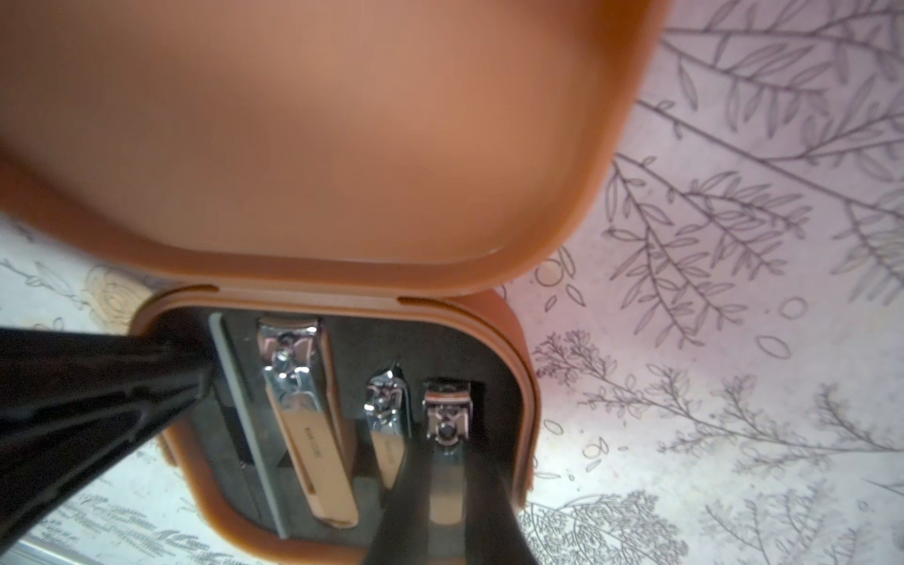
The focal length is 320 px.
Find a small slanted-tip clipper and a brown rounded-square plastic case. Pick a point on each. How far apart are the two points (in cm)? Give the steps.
Small slanted-tip clipper: pixel (389, 420), depth ~ 8.9 cm
Brown rounded-square plastic case: pixel (527, 389), depth ~ 8.1 cm
Offset in the image plane ~ 3.8 cm
Depth offset = 8.9 - 8.1 = 0.8 cm
Distance = sqrt(offset in the image plane**2 + depth offset**2) = sqrt(3.8**2 + 0.8**2) = 3.9 cm
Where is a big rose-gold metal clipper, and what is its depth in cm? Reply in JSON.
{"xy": [303, 416], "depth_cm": 8.5}
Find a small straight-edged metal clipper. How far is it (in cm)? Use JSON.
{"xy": [446, 416], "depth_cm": 8.6}
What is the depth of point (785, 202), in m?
0.072
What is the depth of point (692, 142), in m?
0.069
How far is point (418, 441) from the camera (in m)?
0.091
